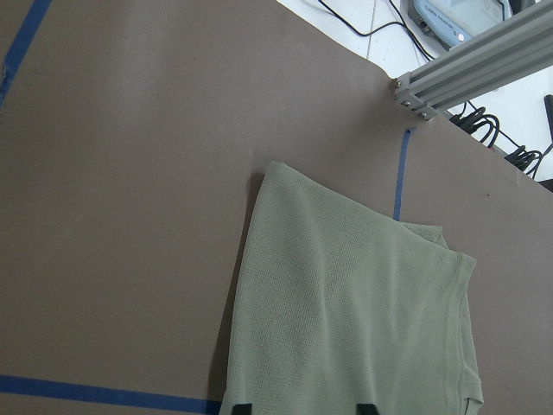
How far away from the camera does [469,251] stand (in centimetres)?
54.5

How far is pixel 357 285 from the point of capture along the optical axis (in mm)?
422

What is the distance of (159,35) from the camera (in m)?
0.351

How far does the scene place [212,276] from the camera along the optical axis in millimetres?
337

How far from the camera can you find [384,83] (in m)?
0.505

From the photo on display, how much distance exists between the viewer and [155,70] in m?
0.343

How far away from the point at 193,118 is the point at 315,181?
0.141 metres

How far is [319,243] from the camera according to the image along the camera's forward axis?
0.405 metres

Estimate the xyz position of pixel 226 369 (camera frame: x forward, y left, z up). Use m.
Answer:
(0.330, 0.041, -0.131)

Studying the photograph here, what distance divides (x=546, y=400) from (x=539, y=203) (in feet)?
1.016

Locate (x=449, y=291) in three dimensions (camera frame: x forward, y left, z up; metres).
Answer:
(0.503, -0.216, -0.103)

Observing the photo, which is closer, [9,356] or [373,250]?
[9,356]

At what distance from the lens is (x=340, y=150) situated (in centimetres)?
44.6

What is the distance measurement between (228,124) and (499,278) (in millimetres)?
449

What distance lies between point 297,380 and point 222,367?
2.97 inches

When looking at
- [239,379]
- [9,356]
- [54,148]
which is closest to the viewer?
[9,356]

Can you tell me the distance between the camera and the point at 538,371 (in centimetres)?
58.7

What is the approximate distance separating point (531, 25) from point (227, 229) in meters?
0.337

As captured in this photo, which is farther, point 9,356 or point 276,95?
point 276,95

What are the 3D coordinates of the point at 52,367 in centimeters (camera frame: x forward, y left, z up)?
(26.4, 14.8, -10.4)

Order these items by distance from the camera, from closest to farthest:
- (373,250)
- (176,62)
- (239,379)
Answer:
(239,379) < (176,62) < (373,250)

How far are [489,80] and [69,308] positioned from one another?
459mm

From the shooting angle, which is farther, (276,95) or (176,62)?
(276,95)
